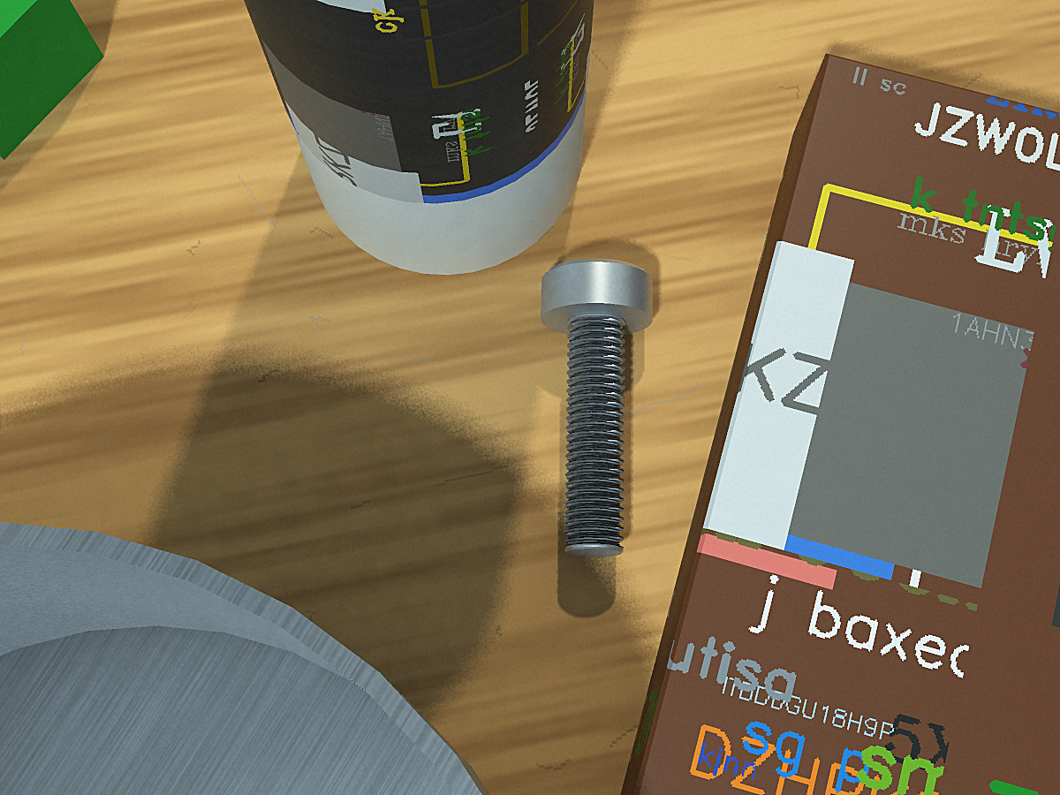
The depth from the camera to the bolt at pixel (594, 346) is 28 cm.
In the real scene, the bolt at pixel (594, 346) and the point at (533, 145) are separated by 5 cm, point to point.
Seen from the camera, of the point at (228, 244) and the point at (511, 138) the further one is the point at (228, 244).
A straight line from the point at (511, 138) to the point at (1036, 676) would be 13 cm long.
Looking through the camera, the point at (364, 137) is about 24 cm away.
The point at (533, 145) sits 26 cm from the camera.
